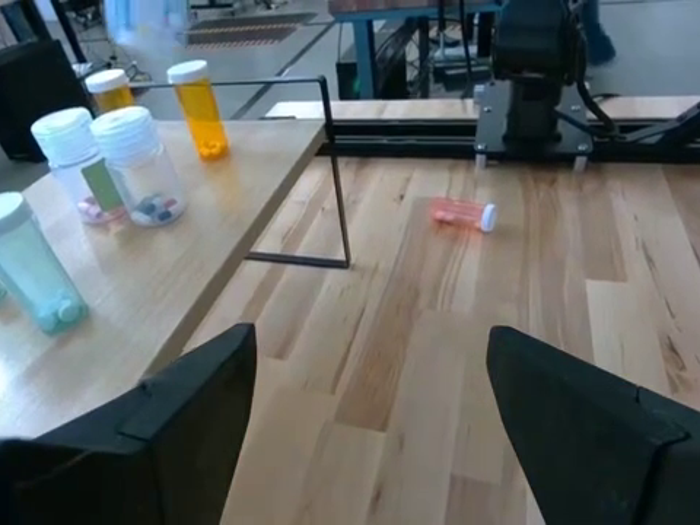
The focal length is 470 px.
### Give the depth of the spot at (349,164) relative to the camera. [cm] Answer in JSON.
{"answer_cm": 61.0}

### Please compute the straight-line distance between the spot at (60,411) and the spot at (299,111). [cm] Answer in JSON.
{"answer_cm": 63.6}

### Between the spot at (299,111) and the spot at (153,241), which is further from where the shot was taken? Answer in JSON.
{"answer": "spot at (299,111)"}

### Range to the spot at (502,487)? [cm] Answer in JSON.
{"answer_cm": 27.8}

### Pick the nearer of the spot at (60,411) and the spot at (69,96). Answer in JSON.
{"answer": "spot at (60,411)"}

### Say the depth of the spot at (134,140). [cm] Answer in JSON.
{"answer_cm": 24.4}

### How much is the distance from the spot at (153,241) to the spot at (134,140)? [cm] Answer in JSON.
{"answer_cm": 5.5}

